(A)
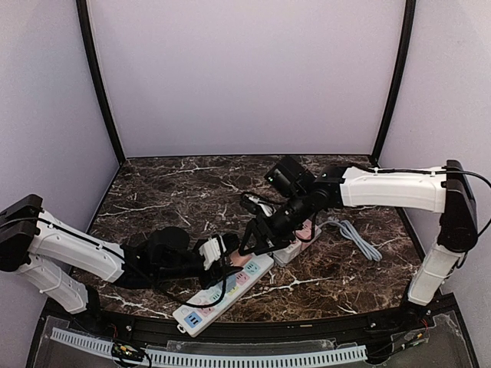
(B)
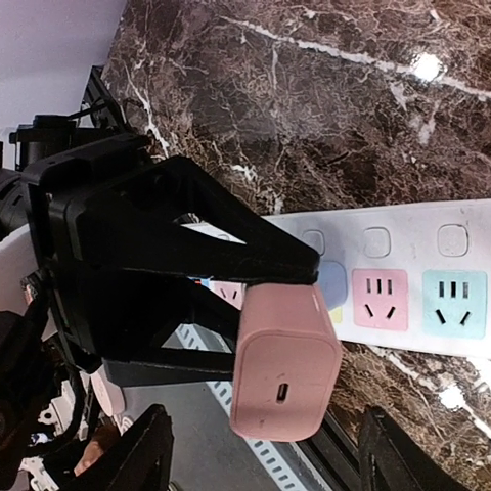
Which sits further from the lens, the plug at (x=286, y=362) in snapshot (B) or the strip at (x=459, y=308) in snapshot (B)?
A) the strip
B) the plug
A
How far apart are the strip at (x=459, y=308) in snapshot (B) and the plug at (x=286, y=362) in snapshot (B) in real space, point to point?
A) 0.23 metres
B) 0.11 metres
B
